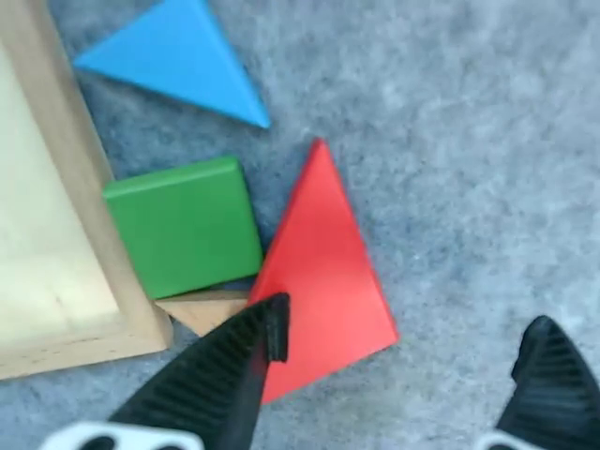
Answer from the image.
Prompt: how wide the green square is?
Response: Edge to edge, the green square spans 3.6 cm.

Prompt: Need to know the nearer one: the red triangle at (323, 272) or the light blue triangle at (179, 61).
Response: Between the red triangle at (323, 272) and the light blue triangle at (179, 61), the lens is nearest to the light blue triangle.

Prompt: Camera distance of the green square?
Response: Judging by eye, the green square is 11.1 cm from the camera.

